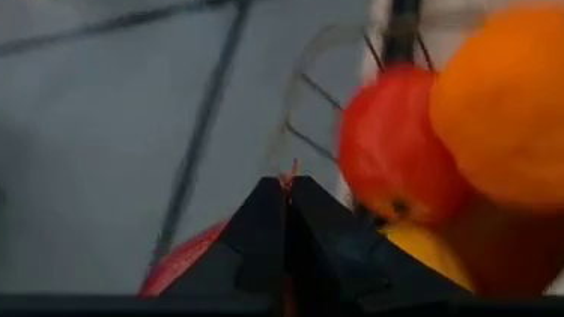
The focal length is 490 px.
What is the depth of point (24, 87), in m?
2.663
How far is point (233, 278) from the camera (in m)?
0.063
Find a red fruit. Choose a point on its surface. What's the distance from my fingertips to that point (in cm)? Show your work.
Where the fingertips would meet: pixel (292, 205), depth: about 11.0 cm
Red fruit: pixel (394, 150), depth: about 20.3 cm
Forward = object depth - fingertip depth = 20.3 - 11.0 = 9.3 cm
Right of the fingertips: about 5.1 cm
Down from the fingertips: about -0.6 cm
Total distance = sqrt(forward^2 + right^2 + down^2) = sqrt(9.3^2 + 5.1^2 + (-0.6)^2) = 10.6 cm
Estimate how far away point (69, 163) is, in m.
2.070
